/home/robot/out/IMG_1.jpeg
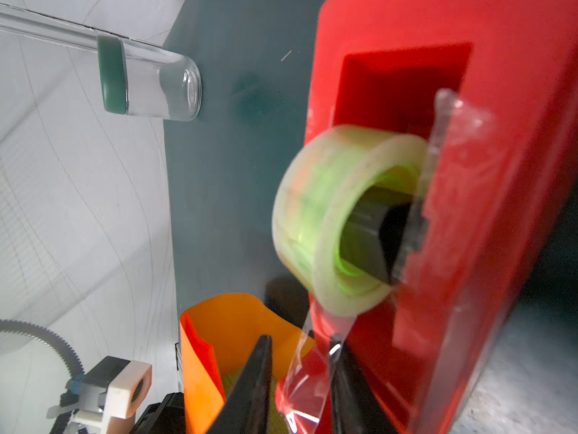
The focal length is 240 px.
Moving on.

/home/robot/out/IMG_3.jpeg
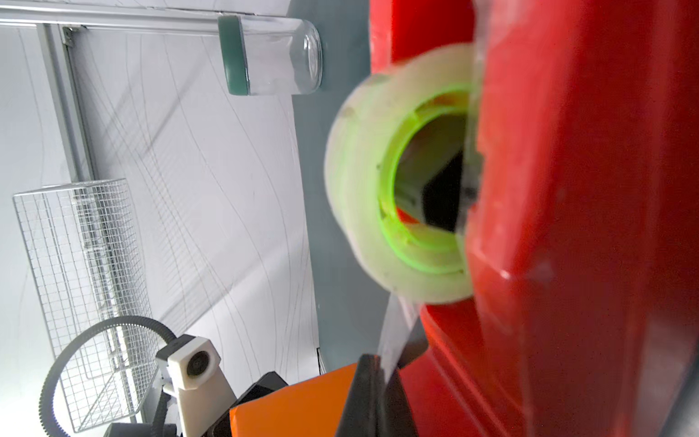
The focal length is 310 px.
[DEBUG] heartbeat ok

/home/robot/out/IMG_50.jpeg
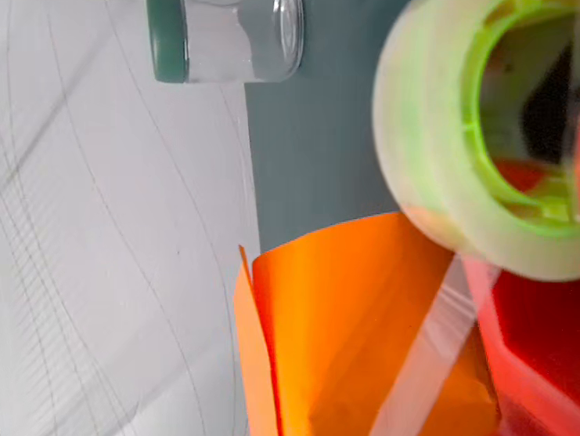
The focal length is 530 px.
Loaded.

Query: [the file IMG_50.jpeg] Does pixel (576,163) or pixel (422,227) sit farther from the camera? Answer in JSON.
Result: {"result": "pixel (422,227)"}
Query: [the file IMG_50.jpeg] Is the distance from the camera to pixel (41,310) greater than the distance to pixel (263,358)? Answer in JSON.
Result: {"result": true}
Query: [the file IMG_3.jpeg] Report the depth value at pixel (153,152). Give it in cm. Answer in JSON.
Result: {"result_cm": 64.2}
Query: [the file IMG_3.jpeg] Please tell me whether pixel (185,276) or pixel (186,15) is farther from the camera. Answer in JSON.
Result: {"result": "pixel (185,276)"}
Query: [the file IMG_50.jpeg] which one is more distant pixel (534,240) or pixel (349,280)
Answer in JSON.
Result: {"result": "pixel (349,280)"}
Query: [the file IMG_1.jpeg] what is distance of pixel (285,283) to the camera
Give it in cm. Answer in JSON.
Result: {"result_cm": 22.0}
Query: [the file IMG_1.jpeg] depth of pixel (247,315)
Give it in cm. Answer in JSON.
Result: {"result_cm": 22.3}
